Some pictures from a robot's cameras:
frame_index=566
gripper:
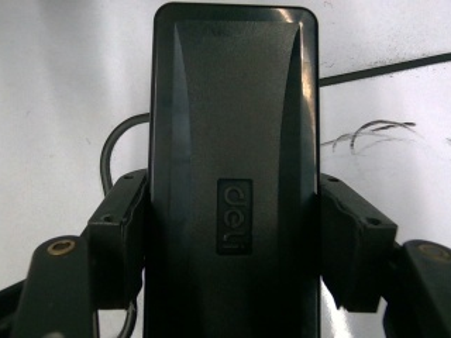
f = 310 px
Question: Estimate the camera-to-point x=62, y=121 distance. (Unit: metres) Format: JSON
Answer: {"result_m": 0.113}

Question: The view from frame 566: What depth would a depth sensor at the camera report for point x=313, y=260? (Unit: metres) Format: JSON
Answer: {"result_m": 0.079}

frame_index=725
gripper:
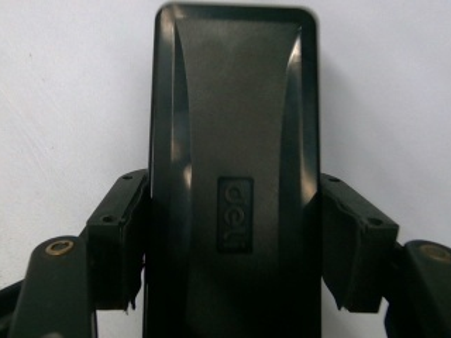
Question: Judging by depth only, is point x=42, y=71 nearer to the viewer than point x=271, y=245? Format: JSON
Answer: {"result": false}

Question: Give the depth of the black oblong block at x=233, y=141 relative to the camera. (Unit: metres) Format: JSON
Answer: {"result_m": 0.080}

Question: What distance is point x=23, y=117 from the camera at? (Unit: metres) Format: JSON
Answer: {"result_m": 0.117}

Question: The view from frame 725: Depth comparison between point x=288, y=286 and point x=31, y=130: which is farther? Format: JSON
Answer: {"result": "point x=31, y=130"}

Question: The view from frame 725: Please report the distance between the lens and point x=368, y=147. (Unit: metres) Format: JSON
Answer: {"result_m": 0.127}

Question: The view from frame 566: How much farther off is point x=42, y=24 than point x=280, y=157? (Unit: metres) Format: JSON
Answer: {"result_m": 0.034}

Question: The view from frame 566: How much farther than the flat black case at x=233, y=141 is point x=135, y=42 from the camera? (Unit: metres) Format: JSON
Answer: {"result_m": 0.040}

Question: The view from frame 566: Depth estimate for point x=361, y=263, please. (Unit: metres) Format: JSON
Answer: {"result_m": 0.065}

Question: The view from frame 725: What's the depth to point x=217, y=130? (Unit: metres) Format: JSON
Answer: {"result_m": 0.080}

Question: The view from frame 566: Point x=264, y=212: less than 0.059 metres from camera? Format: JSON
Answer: {"result": false}

